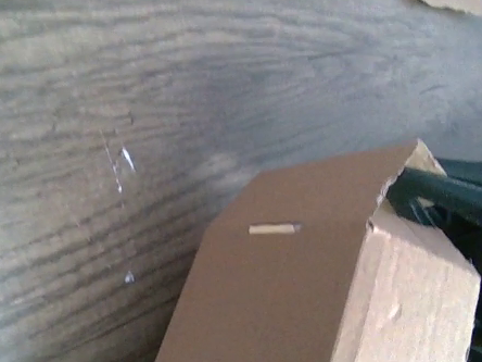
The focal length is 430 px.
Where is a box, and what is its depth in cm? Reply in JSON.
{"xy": [309, 278], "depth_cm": 15.5}
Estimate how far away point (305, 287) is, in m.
0.154
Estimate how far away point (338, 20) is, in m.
0.356
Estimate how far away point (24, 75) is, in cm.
19.7
